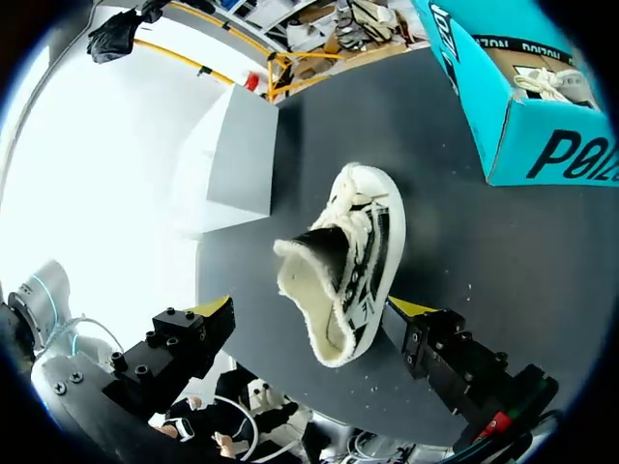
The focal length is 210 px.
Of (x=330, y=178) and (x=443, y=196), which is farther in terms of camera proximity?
(x=330, y=178)

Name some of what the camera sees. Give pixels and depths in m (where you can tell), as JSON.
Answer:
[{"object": "shoebox", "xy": [522, 107]}, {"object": "sneaker", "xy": [343, 262], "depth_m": 0.178}]

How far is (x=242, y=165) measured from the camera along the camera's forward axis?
361 mm

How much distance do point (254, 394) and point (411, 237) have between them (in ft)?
6.826

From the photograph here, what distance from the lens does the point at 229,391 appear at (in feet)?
3.003

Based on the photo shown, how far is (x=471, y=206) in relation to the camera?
18.3cm

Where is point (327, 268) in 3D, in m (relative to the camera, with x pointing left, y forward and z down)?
(-0.014, 0.159, 0.031)

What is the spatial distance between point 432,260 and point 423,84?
0.274 metres

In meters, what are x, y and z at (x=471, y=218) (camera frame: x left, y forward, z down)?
(-0.189, 0.182, -0.012)

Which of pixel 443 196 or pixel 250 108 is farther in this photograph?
pixel 250 108

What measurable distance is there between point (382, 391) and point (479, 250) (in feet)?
0.747

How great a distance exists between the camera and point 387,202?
0.704 feet

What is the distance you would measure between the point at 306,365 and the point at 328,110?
47.3cm

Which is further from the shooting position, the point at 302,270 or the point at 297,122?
the point at 297,122

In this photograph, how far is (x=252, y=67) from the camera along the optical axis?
1.541 metres

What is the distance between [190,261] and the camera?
3.894ft

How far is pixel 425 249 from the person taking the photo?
0.216m

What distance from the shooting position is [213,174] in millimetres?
312
